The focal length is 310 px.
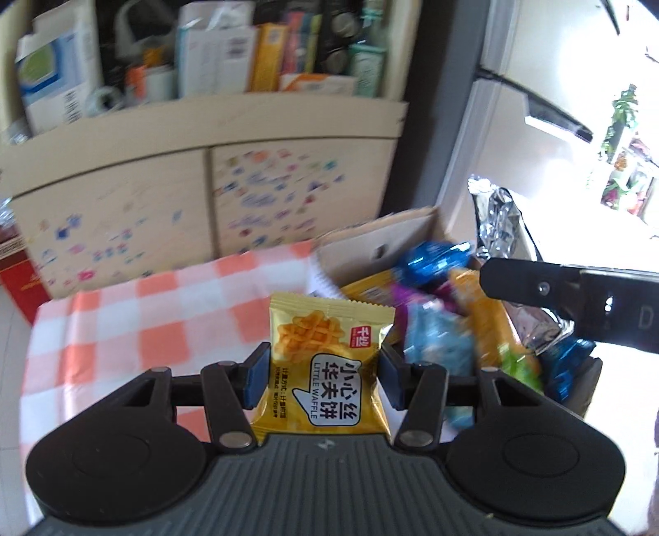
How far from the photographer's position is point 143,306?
12.55 inches

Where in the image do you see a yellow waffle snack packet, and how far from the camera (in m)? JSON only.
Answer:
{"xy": [329, 367], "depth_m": 0.134}

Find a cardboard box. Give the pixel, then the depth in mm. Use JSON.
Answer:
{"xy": [378, 247], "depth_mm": 349}

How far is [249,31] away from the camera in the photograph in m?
0.231

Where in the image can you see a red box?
(21, 285)

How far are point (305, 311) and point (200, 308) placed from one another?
22.2 centimetres

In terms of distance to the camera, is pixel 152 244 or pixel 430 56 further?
pixel 430 56

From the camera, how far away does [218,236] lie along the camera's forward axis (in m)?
0.388

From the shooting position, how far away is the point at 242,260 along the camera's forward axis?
40.2cm

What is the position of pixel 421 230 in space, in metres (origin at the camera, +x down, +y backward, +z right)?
(-0.059, -0.381, 0.123)

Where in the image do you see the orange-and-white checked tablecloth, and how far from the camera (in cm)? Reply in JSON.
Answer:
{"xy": [144, 326], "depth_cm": 29.7}

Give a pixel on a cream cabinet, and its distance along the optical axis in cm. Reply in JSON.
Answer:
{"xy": [206, 136], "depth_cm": 29.4}

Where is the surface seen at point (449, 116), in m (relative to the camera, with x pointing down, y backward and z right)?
(-0.249, -0.403, 0.192)

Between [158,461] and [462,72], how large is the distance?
0.512 metres

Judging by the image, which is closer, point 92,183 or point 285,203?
point 92,183

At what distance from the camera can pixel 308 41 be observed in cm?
32.7

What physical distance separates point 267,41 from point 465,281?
1.140 ft

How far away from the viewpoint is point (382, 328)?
14.5cm

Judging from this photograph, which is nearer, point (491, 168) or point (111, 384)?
point (111, 384)

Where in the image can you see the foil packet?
(498,222)

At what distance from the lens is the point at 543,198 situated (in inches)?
21.38

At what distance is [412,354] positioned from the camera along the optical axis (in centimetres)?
23.6

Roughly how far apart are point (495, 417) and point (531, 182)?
57.4 centimetres
